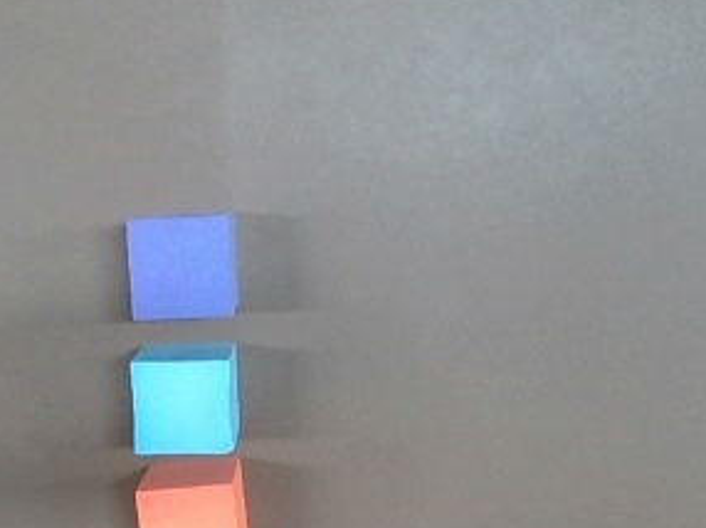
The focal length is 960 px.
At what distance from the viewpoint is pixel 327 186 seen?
2.045ft

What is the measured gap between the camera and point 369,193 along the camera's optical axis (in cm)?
62.5

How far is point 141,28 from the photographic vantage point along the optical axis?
60.8cm

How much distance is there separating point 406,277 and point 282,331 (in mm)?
88

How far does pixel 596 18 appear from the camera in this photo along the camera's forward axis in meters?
0.620

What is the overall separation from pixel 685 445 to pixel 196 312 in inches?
13.30

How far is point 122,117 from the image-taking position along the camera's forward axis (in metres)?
0.613

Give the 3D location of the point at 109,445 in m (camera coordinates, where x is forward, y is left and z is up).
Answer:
(0.635, 0.167, -0.124)

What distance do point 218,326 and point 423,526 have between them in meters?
0.196

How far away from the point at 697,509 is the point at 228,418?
0.325m

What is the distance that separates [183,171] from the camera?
61.8cm

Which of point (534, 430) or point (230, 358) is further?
point (534, 430)

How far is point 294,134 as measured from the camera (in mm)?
619

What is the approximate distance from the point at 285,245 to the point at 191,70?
12.6cm

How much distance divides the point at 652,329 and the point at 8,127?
43.9 centimetres

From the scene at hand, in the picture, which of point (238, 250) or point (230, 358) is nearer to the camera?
point (230, 358)

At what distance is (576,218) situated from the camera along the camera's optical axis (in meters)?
0.632

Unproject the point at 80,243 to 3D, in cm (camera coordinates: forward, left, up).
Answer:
(62.0, 18.1, 1.4)

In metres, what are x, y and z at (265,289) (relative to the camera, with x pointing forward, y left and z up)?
(0.629, 0.059, -0.018)

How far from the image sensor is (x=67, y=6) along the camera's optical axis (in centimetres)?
60.5

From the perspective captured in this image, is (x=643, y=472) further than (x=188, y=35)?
Yes
